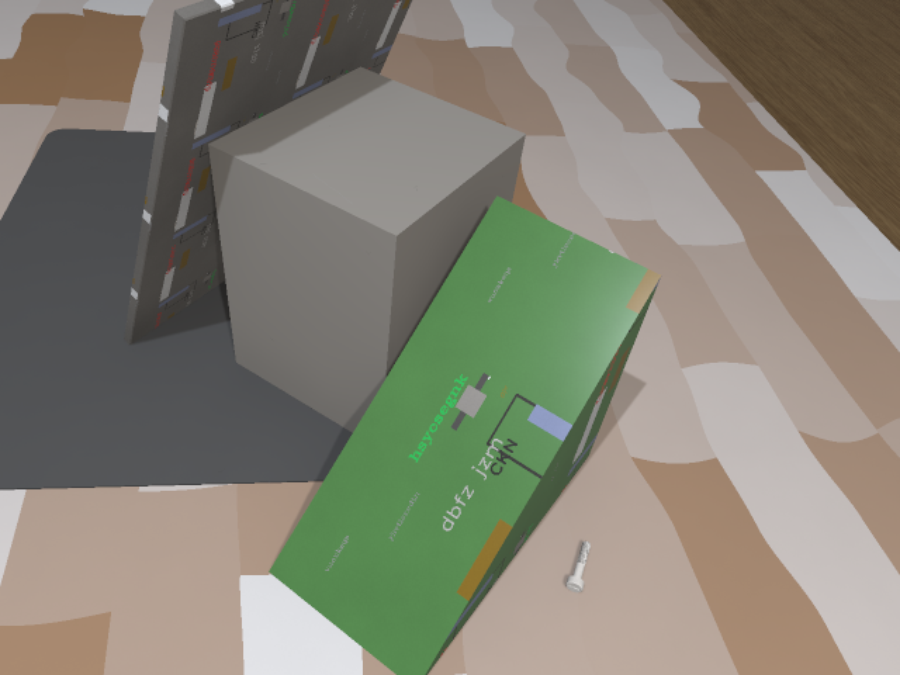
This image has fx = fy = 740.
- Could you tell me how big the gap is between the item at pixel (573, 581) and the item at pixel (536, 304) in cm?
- 2.1 cm
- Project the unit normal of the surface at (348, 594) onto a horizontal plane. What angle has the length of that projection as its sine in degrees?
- 39 deg
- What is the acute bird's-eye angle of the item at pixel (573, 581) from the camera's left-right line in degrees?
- 69 deg
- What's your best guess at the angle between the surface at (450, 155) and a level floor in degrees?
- 0 deg
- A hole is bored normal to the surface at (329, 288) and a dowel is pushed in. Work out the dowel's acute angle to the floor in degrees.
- 0 deg
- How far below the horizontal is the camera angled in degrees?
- 44 deg
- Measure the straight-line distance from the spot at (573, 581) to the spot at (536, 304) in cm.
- 12.2 cm
